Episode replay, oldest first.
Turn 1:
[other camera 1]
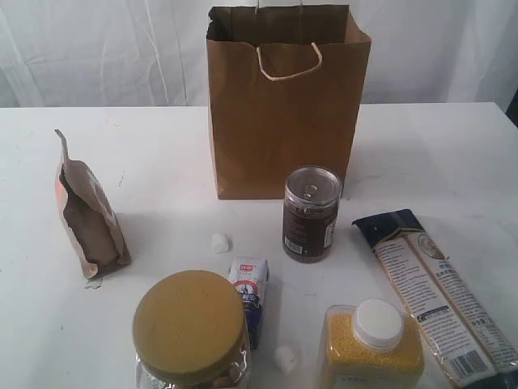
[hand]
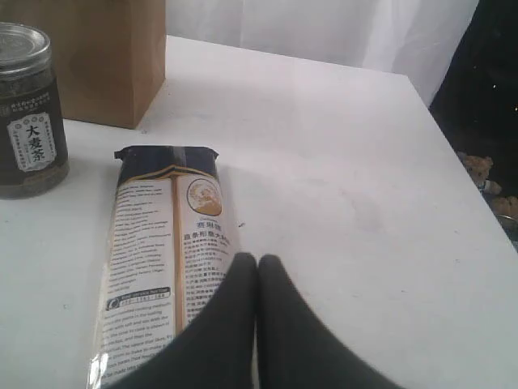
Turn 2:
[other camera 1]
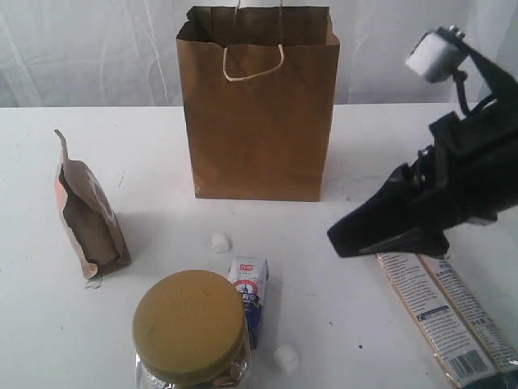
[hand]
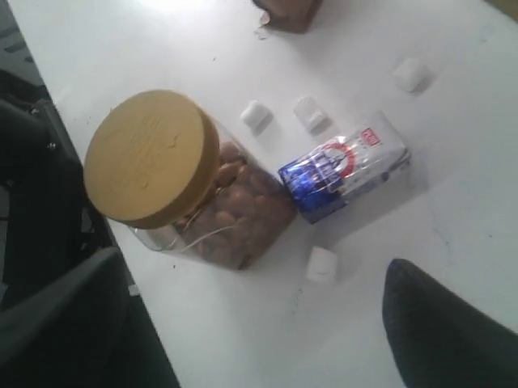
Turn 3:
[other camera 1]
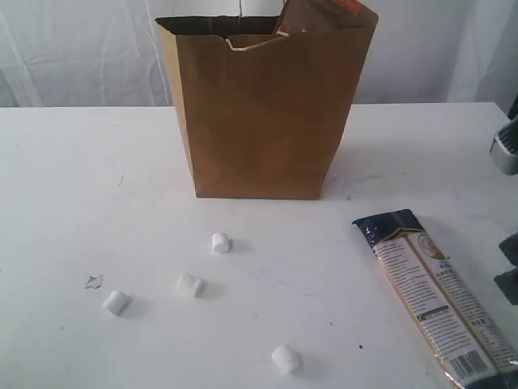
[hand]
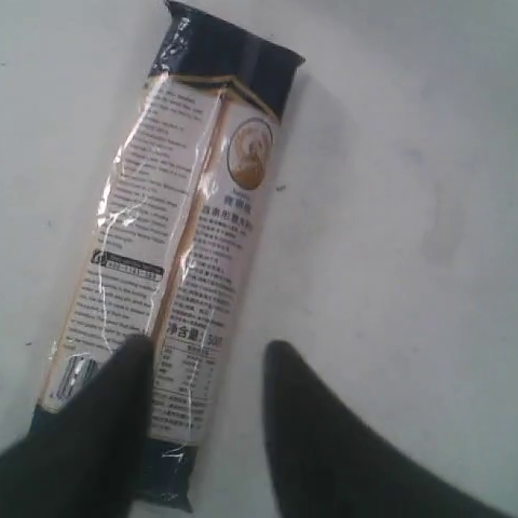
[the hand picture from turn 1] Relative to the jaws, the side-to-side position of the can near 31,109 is 0.166 m to the left.
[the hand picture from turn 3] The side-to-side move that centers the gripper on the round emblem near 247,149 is 0.025 m to the right.
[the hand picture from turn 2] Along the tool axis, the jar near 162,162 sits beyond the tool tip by 0.132 m.
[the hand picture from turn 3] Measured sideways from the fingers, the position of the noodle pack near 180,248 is 0.015 m to the left.
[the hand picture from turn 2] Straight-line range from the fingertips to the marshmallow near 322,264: 0.221 m.
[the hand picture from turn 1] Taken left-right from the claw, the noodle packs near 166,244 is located 0.064 m to the left.
